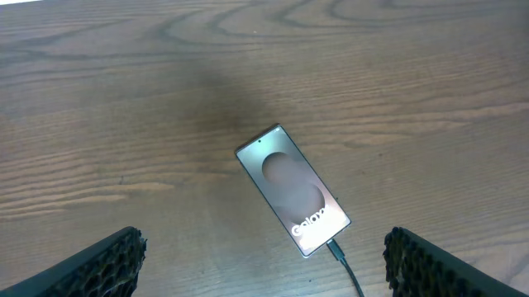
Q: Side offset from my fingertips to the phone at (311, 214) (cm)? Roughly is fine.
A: right by 6 centimeters
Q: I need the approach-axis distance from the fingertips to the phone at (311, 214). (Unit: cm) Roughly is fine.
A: approximately 20 centimeters
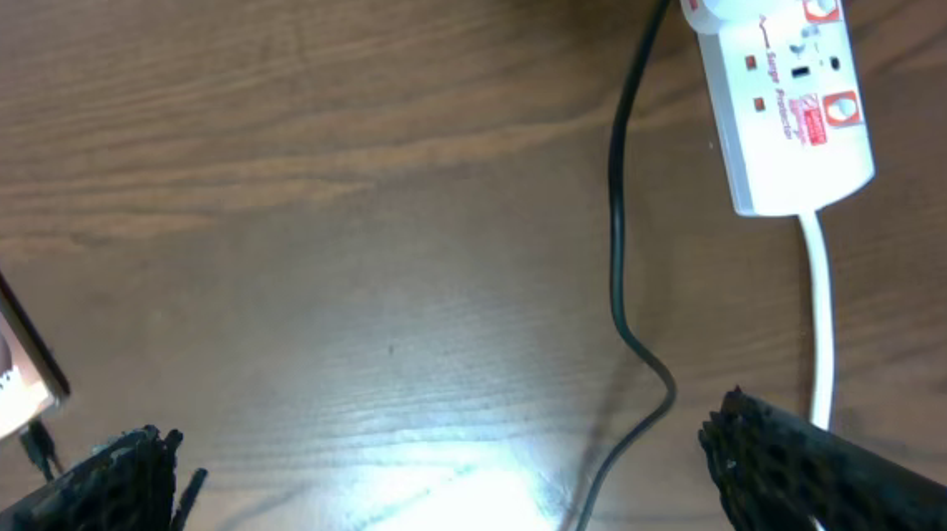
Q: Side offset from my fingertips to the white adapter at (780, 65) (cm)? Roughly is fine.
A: right by 18 centimeters
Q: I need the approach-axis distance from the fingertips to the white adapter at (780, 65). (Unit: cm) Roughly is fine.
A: approximately 22 centimeters
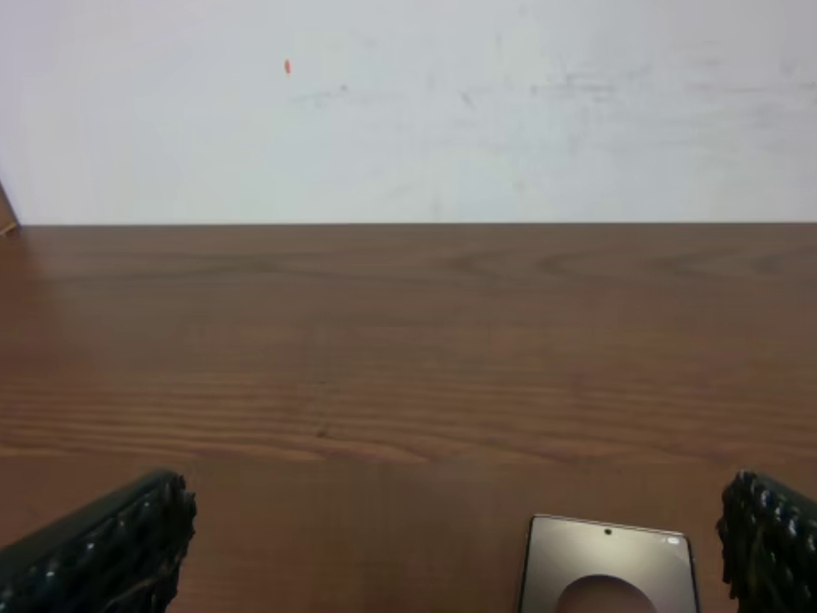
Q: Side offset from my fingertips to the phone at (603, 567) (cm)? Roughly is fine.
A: right by 7 centimeters
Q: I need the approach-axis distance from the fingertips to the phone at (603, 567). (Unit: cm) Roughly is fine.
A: approximately 10 centimeters
